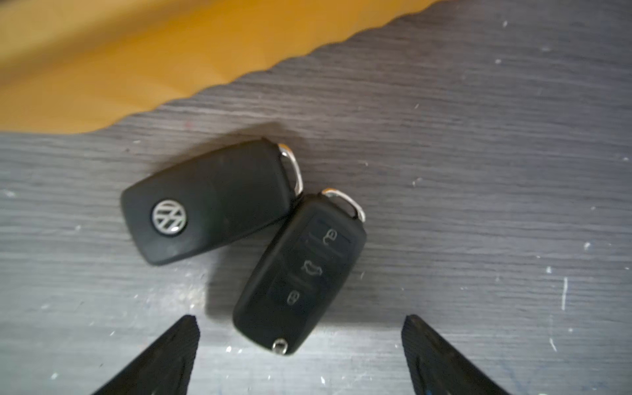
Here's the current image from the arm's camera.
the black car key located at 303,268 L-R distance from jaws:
2 millimetres to the left.
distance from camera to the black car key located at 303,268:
85 millimetres.
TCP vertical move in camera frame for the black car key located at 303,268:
Up.
